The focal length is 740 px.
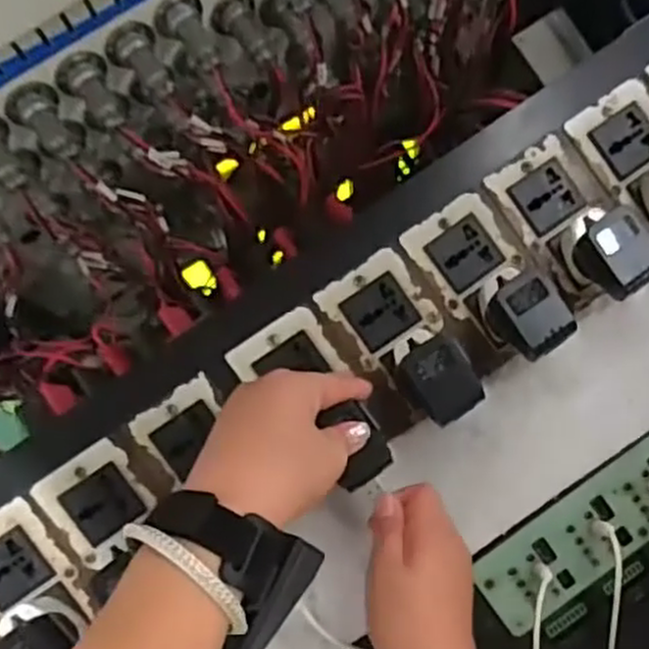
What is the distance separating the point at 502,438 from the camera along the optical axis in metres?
0.485

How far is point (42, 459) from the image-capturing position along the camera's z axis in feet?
1.715

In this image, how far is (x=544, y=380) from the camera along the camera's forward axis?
484 mm

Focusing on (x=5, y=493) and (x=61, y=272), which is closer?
(x=5, y=493)

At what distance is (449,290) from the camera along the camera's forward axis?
20.17 inches

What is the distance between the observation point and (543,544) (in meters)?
0.477

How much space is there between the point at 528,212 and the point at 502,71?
0.330 metres

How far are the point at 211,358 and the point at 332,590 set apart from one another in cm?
17.4

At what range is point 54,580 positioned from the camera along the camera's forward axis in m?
0.500

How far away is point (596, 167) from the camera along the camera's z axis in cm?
51.8

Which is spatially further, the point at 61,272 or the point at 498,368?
the point at 61,272

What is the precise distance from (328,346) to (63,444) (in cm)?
18.6

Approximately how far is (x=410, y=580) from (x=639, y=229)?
25.4 centimetres

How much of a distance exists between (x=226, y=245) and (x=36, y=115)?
16.3 cm

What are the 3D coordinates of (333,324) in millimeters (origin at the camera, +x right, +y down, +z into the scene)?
(10, 4, 516)

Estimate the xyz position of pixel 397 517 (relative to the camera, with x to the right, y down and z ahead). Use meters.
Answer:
(0.043, 0.114, 0.421)

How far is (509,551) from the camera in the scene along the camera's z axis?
475mm

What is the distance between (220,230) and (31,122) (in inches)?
6.26

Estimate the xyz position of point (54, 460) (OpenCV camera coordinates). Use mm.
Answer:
(-170, 94, 515)

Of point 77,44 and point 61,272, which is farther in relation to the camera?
point 61,272

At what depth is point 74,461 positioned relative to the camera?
51.1 centimetres
